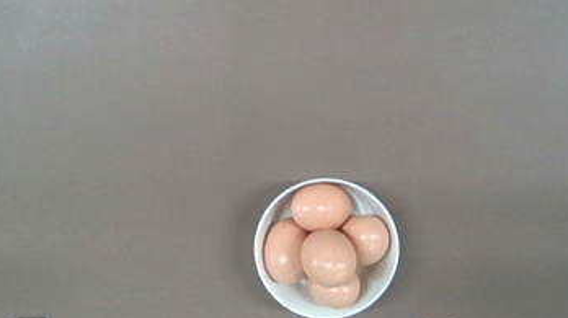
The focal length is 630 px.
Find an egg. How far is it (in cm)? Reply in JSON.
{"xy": [283, 247], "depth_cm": 51.8}
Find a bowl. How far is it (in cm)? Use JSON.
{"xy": [377, 276], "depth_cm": 53.2}
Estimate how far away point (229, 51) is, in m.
0.553
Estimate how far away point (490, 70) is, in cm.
54.7
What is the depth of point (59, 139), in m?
0.563
